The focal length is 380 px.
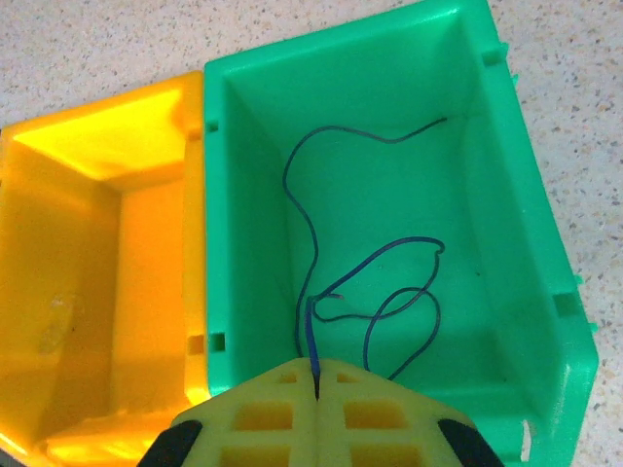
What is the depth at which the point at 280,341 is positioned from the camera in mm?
180

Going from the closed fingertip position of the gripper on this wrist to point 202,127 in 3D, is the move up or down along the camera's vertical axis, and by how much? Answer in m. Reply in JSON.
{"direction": "up", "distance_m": 0.082}

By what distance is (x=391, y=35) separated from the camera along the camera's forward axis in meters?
0.153

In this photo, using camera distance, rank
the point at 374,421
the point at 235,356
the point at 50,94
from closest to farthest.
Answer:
the point at 374,421, the point at 235,356, the point at 50,94

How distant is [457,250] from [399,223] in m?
0.032

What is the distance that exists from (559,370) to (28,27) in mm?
476

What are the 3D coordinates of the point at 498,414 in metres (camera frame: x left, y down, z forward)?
(-0.068, 0.065, 0.138)

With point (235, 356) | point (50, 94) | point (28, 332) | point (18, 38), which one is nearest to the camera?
point (235, 356)

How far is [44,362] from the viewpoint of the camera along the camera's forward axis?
0.191m

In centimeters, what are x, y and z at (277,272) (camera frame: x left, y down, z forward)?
(1.8, 1.8, 19.1)

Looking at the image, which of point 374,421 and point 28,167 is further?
point 28,167

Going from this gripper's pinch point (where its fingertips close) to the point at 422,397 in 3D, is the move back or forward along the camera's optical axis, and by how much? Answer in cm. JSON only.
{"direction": "back", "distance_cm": 2.2}

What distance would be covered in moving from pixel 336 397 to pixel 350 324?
13.0cm

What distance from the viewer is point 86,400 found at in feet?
0.688

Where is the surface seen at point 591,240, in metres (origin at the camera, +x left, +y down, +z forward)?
(-0.134, 0.002, 0.182)

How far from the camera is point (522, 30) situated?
218 millimetres

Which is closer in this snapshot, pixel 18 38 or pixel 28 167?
pixel 28 167

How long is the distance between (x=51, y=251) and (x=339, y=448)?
0.690 feet

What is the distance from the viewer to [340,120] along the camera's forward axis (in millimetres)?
204

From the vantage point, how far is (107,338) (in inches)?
9.09

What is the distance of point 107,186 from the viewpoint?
24.9cm

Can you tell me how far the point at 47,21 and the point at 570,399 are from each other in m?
0.467

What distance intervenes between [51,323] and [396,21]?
22.1 centimetres

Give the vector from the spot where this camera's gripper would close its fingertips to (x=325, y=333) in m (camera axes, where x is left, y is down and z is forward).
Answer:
(-0.005, 0.016, 0.108)

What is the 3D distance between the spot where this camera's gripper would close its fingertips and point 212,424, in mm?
36

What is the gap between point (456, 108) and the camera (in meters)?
0.184

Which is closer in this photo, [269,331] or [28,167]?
[269,331]
